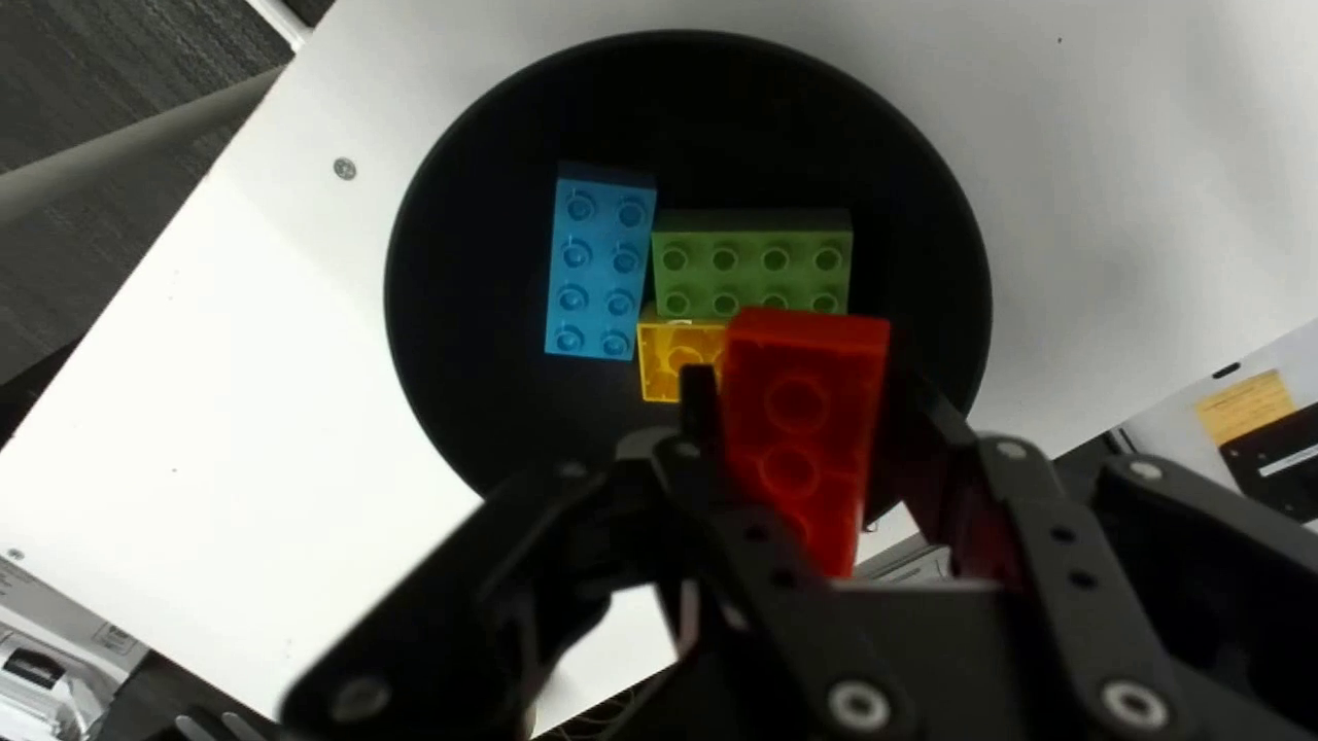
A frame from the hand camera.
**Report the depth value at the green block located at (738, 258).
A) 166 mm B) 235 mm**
B

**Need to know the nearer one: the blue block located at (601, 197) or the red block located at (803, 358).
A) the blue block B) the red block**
B

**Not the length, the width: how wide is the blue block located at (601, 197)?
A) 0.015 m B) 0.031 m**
B

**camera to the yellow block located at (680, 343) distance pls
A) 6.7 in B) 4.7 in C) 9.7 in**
C

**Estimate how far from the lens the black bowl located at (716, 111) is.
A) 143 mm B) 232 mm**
B

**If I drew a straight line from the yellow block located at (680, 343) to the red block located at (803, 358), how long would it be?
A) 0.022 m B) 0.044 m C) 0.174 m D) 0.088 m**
D

